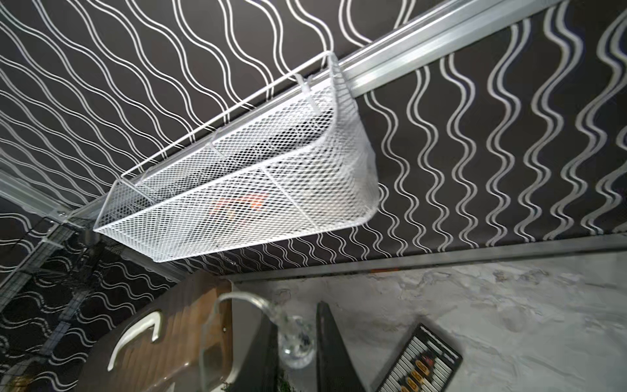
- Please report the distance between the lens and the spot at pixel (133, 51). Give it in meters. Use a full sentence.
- The range from the camera to the spot at pixel (133, 51) is 0.292 meters.
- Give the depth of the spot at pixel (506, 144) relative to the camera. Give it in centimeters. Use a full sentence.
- Looking through the camera, the spot at pixel (506, 144) is about 29.2 centimeters away.
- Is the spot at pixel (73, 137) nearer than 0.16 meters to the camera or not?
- no
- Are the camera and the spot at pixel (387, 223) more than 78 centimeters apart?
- no
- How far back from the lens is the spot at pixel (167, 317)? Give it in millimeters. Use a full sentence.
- In this image, the depth of the spot at pixel (167, 317) is roughly 414 millimeters.
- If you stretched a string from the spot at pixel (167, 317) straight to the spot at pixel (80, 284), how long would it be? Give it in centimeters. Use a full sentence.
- Taking depth into account, the spot at pixel (167, 317) and the spot at pixel (80, 284) are 28.9 centimeters apart.
